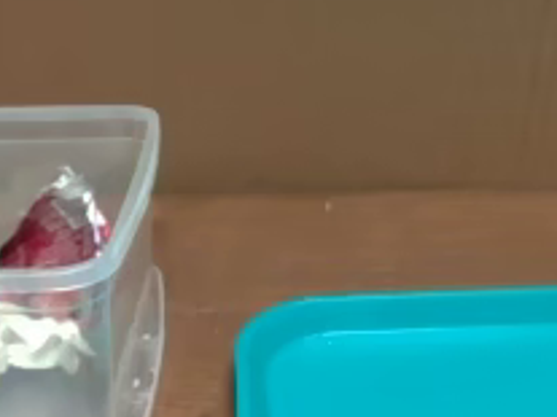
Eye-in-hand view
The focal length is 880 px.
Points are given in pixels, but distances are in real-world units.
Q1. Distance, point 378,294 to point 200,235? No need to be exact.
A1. That's roughly 15 cm.

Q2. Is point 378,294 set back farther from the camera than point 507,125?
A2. nope

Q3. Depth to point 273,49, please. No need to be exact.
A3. Maybe 59 cm.

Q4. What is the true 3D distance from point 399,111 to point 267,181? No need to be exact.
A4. roughly 10 cm

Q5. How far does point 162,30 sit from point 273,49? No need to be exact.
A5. About 7 cm, straight-line.

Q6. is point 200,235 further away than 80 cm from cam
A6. nope

